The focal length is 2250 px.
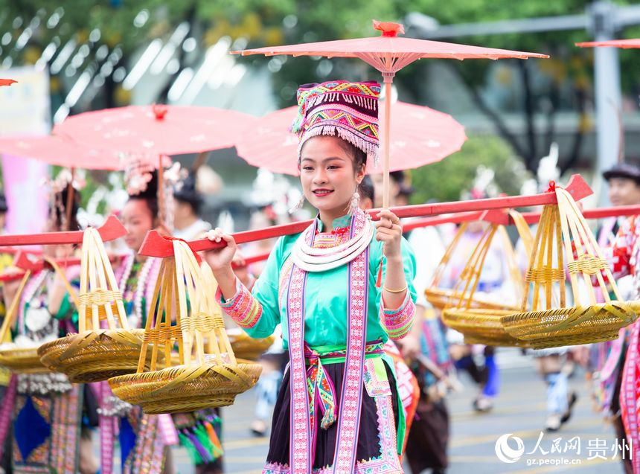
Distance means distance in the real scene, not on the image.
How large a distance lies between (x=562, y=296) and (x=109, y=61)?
3879cm

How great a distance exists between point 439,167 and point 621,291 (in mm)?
29966

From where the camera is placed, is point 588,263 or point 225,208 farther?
point 225,208

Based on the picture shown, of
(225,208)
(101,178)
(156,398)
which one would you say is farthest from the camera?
(225,208)

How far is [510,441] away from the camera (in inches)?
709

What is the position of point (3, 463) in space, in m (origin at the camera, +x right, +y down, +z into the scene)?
(-1.96, 1.41, 13.96)

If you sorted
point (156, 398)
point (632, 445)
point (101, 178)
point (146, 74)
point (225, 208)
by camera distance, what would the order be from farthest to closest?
point (146, 74) > point (225, 208) > point (101, 178) > point (632, 445) > point (156, 398)

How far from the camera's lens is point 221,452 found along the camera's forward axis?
1263cm

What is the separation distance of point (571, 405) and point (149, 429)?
26.9 ft

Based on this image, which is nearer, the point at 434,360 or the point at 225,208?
the point at 434,360

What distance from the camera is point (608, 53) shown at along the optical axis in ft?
105

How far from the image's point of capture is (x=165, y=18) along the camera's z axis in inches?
1762

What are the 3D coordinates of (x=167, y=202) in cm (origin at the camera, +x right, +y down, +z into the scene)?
(-82, -19, 1210)

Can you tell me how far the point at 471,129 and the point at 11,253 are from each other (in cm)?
4487

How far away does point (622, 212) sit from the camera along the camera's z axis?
1005 centimetres

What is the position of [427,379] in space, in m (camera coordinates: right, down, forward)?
(0.72, 0.95, 15.10)

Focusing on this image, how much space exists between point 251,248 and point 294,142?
441 inches

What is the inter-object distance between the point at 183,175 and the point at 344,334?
573 cm

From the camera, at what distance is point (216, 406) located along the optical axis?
7.64m

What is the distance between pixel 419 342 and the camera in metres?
15.8

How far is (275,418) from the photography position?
26.8ft

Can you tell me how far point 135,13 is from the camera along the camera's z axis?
132ft
